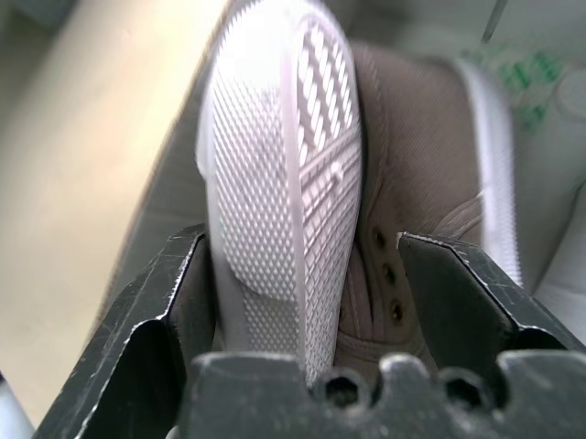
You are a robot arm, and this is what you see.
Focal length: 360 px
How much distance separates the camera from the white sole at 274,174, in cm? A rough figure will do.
roughly 8 centimeters

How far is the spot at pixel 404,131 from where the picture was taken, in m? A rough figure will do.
roughly 0.11 meters

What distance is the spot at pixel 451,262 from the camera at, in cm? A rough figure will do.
roughly 8 centimeters

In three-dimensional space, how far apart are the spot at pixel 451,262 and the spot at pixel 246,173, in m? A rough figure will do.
roughly 0.05 meters

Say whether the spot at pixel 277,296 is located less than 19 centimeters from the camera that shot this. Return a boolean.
true

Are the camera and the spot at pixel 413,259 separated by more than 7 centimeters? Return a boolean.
true

